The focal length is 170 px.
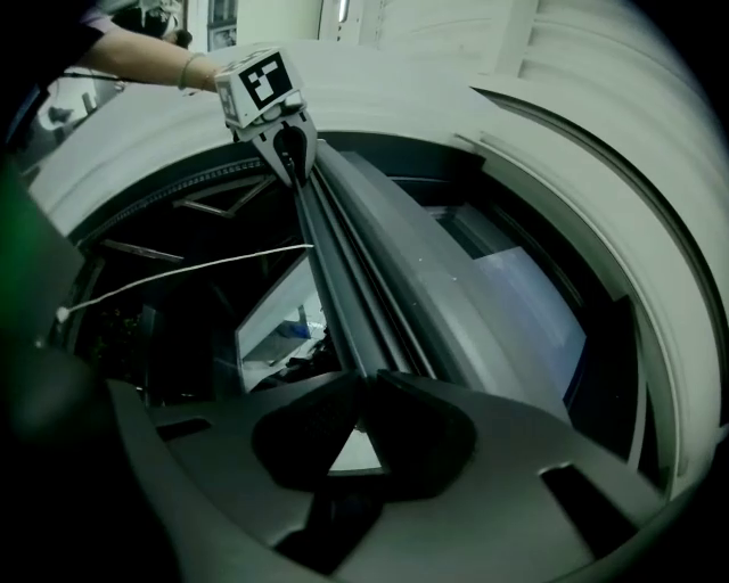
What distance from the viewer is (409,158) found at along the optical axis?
47.6cm

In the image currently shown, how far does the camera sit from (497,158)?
459mm

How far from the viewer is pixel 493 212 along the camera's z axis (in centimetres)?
60.6

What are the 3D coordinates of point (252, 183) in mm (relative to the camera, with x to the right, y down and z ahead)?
(-269, -248, 330)

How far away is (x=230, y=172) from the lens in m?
0.29

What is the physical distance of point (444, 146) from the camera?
47.2 centimetres

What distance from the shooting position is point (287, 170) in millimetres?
225

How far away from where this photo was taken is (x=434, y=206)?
0.66 m

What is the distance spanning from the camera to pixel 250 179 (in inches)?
12.56

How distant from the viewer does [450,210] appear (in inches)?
27.14

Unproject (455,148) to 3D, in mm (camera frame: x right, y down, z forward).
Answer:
(330, -512, 486)

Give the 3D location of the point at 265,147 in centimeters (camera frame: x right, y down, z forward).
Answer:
(-13.5, -19.1, 17.5)
